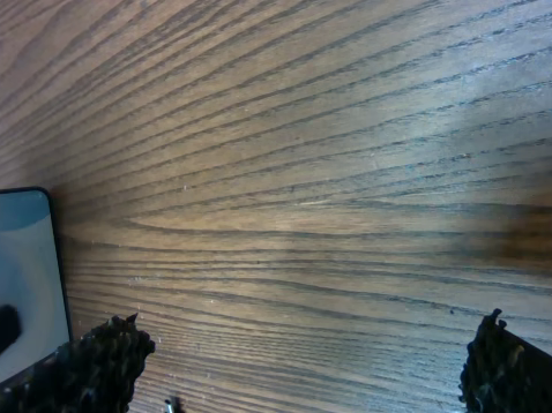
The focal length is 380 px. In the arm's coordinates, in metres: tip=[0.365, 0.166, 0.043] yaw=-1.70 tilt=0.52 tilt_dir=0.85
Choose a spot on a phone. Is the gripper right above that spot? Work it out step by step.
Phone: at (1, 246)
Spot straight below the gripper: (370, 276)
Gap right in the picture ≈ -0.197 m
Gap up in the picture ≈ -0.005 m (measured in the arm's xy plane; from this camera angle, the point appears above the landing spot)
Picture right, in the arm's axes = (cos(yaw), sin(yaw)) = (cos(-1.70), sin(-1.70)) = (-0.129, -0.992)
Picture up, in the arm's axes = (-sin(yaw), cos(yaw)) = (0.992, -0.129)
Move = gap right · picture right + gap up · picture up = -0.197 · (-0.129, -0.992) + (-0.005) · (0.992, -0.129) = (0.020, 0.196) m
Goal = tip + move = (0.365, 0.166) + (0.020, 0.196) = (0.385, 0.362) m
Distance to move = √(0.020² + 0.196²) = 0.197 m
Lined up (within 0.02 m)? 0.197 ≥ 0.02, so no
